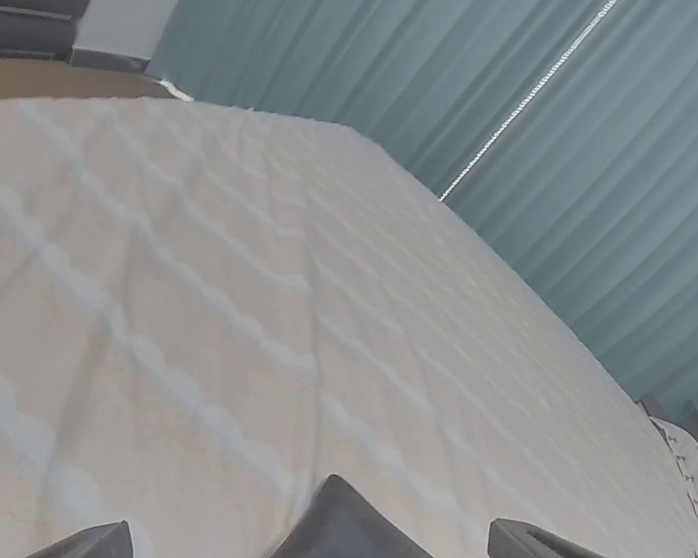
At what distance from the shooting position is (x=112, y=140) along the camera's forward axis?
0.986 ft

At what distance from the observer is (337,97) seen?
1643mm

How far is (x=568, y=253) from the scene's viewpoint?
1.524 m

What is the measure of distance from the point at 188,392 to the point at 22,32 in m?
1.912

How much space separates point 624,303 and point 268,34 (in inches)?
76.31

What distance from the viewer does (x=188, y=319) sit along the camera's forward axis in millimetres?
218

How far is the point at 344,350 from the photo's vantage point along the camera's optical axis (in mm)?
301

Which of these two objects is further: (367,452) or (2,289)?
(367,452)

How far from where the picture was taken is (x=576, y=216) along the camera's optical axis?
1476 millimetres

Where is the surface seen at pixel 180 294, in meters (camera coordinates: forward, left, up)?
(0.229, 0.104, -0.008)

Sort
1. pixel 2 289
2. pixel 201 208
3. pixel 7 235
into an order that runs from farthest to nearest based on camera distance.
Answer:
pixel 201 208 → pixel 7 235 → pixel 2 289

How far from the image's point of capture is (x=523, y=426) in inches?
16.46

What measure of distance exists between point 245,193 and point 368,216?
255 mm

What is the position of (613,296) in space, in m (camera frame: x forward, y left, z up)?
(1.500, -1.122, -0.043)

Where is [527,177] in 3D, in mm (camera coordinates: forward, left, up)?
(1499, -708, 415)

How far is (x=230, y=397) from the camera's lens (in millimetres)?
197

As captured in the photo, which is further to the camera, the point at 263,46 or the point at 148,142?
the point at 263,46

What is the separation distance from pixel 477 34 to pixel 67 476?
1.755 m

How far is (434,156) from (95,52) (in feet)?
5.421

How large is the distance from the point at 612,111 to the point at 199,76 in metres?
1.841

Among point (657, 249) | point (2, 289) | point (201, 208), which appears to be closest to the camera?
point (2, 289)

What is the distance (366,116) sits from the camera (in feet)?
5.356

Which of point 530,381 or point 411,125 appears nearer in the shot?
point 530,381
